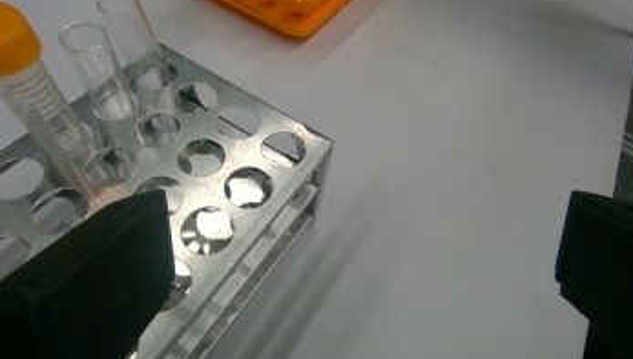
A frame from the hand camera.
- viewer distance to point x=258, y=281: 19.4 cm.
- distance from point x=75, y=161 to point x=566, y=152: 30.9 cm.
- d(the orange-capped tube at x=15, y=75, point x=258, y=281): 12.6 cm.
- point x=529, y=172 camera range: 27.3 cm.
